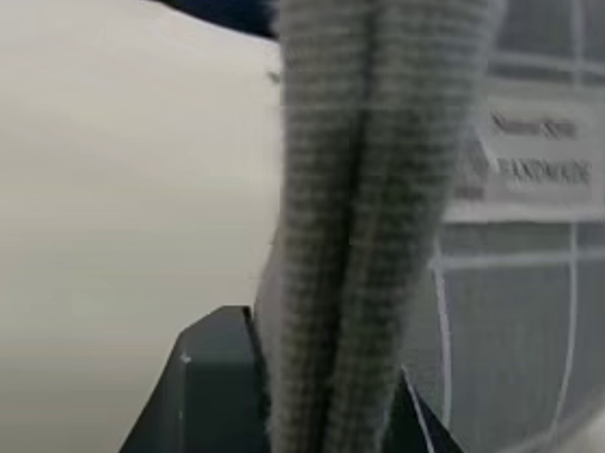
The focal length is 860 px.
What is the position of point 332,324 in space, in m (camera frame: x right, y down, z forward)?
(0.002, 0.007, 0.058)

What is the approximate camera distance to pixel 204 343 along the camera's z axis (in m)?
0.076

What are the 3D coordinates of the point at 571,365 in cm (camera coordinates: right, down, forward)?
(4.8, 2.5, 15.6)

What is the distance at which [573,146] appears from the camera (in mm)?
152

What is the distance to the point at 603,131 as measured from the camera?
0.159 metres

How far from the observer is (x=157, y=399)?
7.1cm

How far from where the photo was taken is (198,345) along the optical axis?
76 mm

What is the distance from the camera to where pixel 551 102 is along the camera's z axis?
0.484 ft

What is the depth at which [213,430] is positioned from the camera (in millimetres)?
66

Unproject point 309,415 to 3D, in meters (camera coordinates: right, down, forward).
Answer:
(0.000, 0.013, 0.058)

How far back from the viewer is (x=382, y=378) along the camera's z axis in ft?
0.191

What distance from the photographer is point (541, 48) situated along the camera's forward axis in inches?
5.73
